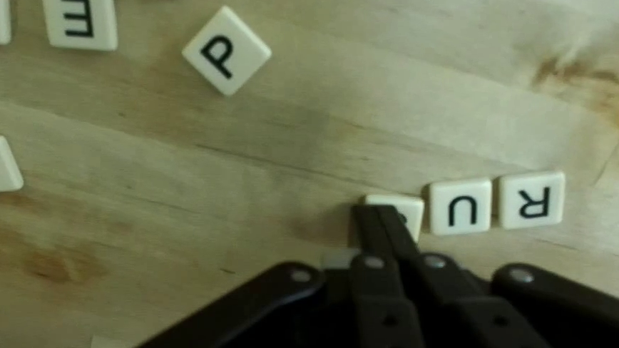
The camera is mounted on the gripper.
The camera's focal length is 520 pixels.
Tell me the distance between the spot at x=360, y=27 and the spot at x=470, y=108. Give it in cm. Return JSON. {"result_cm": 4.1}
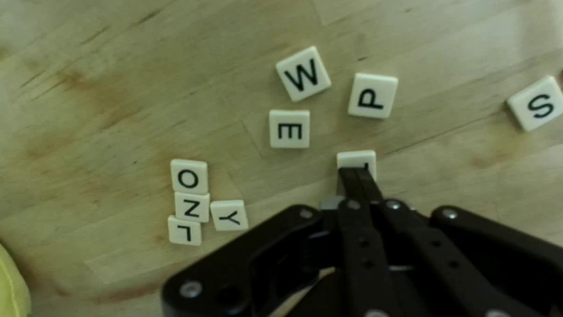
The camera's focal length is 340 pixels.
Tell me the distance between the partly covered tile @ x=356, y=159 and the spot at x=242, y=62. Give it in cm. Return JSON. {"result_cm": 7.1}
